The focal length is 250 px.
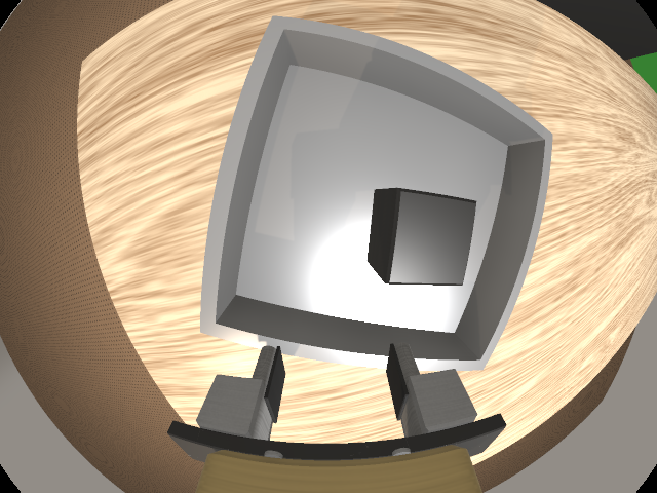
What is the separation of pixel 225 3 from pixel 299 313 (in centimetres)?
20.1

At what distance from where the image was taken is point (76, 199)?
28.83 inches

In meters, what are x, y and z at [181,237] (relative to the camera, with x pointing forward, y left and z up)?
(0.122, 0.084, 0.005)

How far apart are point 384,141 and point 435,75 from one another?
0.143 ft

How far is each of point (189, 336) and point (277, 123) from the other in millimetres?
139

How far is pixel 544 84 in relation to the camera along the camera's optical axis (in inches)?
4.40

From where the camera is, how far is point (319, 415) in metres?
0.155

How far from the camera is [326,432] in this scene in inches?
6.31

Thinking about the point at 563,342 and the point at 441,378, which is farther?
the point at 563,342

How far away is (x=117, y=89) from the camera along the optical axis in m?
0.097

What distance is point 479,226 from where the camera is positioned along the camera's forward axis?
0.128 meters

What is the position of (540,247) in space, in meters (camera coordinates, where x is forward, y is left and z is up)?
(0.139, -0.163, 0.000)

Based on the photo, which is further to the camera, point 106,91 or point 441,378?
point 106,91

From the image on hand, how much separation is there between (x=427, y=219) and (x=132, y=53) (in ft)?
0.694

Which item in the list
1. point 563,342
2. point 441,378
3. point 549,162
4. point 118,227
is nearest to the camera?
point 441,378

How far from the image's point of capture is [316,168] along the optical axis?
0.383ft

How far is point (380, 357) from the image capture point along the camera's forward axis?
0.104 m

